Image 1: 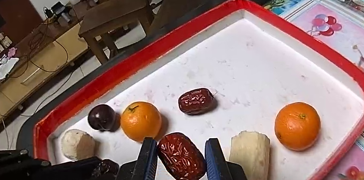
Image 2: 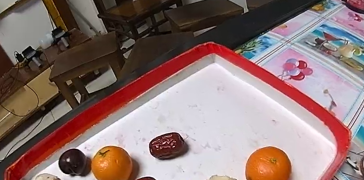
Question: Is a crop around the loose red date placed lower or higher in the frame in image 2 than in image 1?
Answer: Lower

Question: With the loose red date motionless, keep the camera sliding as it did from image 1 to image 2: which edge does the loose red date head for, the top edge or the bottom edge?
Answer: The bottom edge

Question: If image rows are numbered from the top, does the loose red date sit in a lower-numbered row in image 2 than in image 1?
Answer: No

